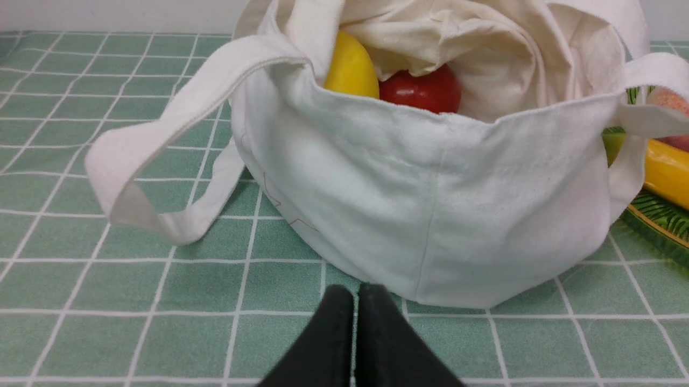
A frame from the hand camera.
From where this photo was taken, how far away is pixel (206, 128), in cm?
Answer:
40.6
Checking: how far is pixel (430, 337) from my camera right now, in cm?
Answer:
26.4
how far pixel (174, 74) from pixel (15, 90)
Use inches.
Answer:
5.4
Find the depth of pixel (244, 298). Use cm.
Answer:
28.4
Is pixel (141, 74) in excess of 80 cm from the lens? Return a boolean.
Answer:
false
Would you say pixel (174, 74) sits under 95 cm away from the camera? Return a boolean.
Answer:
true
